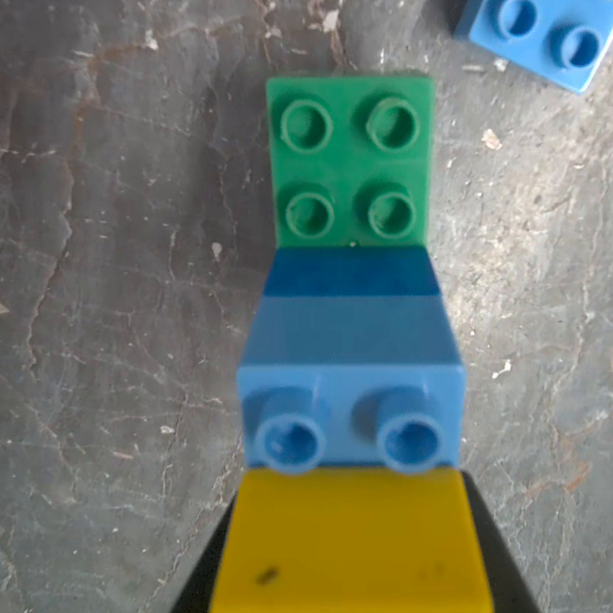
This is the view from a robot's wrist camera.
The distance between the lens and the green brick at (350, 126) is 0.091 metres.
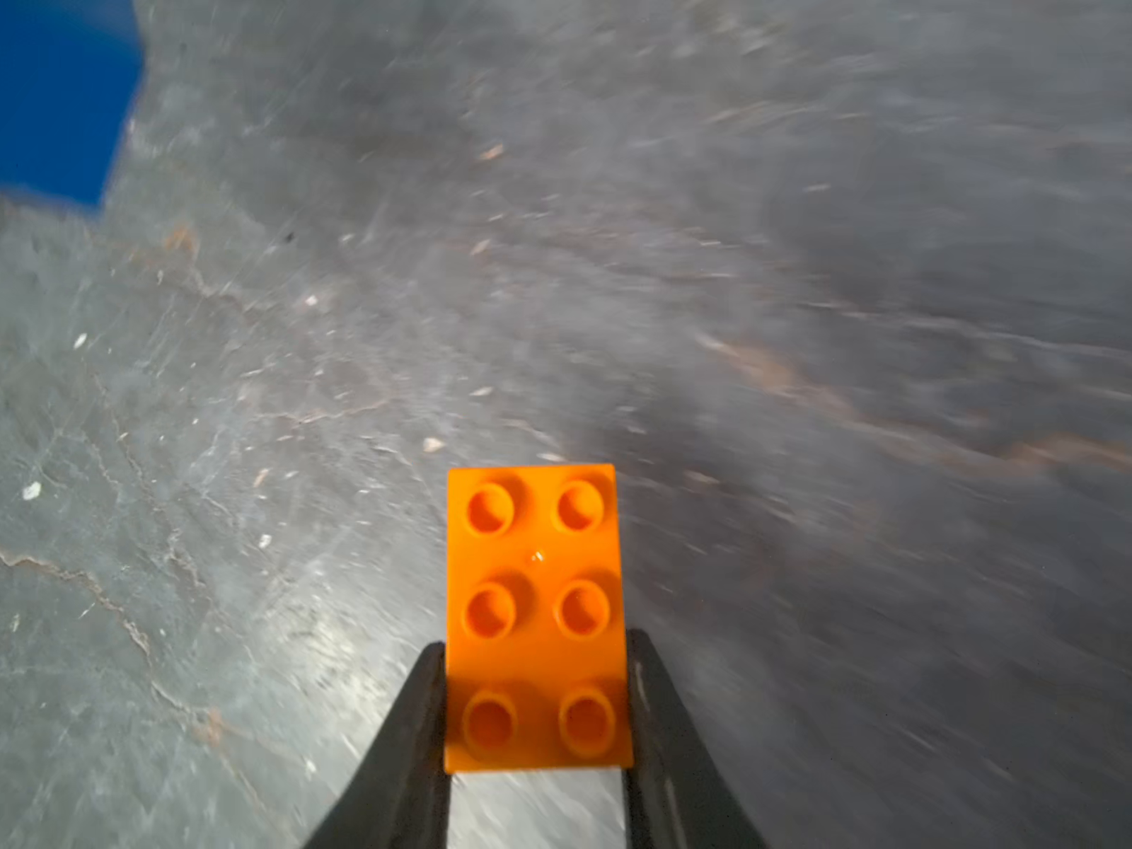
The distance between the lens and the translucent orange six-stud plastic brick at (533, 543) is 0.087 metres.
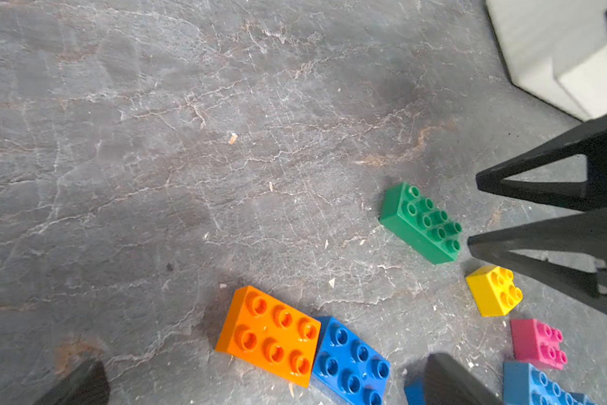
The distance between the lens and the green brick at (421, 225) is 0.244 metres.
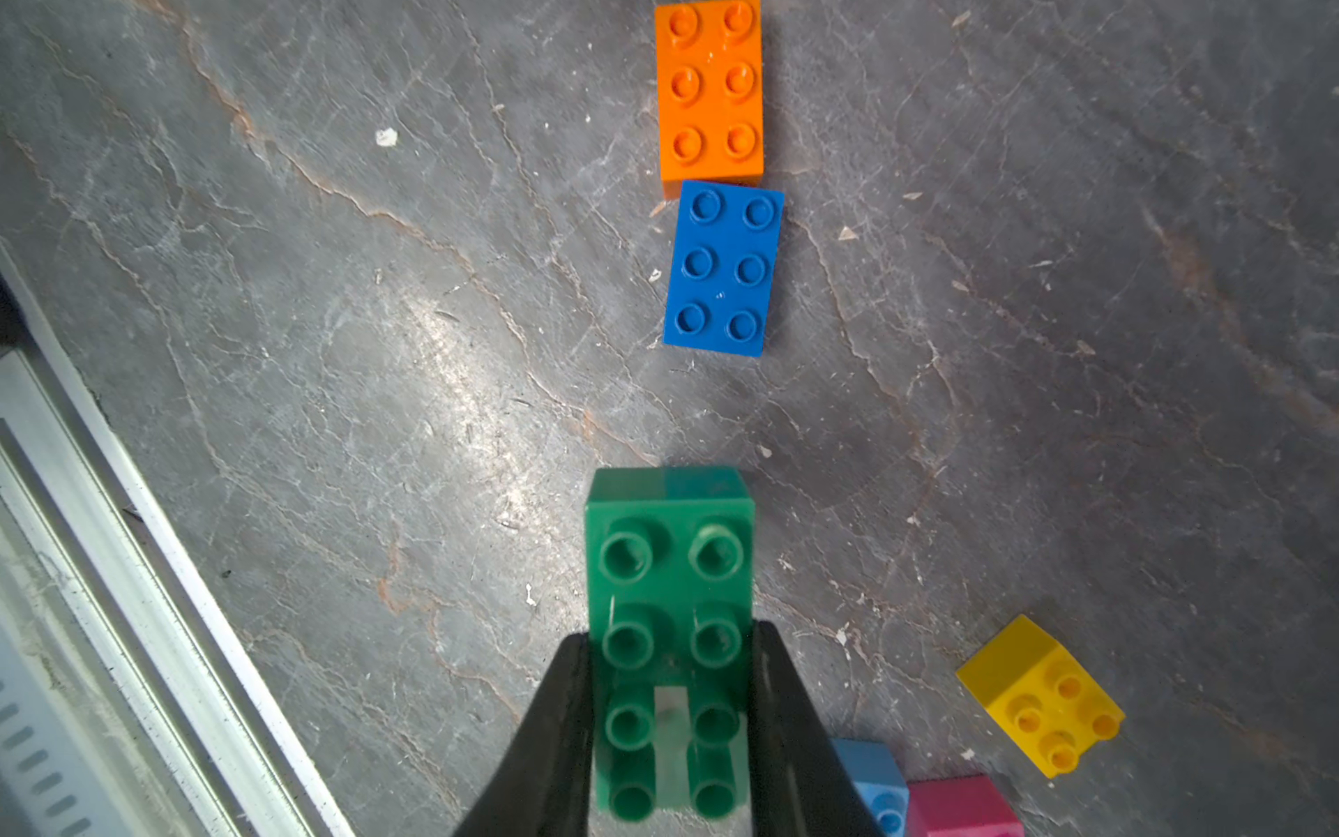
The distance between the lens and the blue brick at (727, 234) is 0.146 metres.
